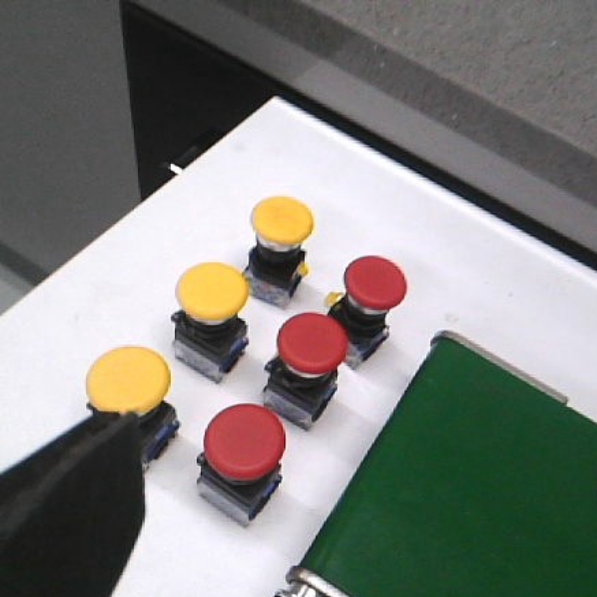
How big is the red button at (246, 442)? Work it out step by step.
True span ≈ 3.7 cm
Edge pixels: (204, 442), (284, 442)
Span in pixels = 284 - 204 = 80 px
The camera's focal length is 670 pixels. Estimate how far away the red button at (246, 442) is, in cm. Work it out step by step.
Distance from the camera = focal length × true span / span in pixels = 670 × 3.7 / 80 = 31.0 cm
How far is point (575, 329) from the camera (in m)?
0.496
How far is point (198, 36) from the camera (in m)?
0.600
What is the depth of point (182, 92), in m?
0.650
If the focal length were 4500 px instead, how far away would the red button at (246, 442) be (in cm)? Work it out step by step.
Distance from the camera = focal length × true span / span in pixels = 4500 × 3.7 / 80 = 208.1 cm
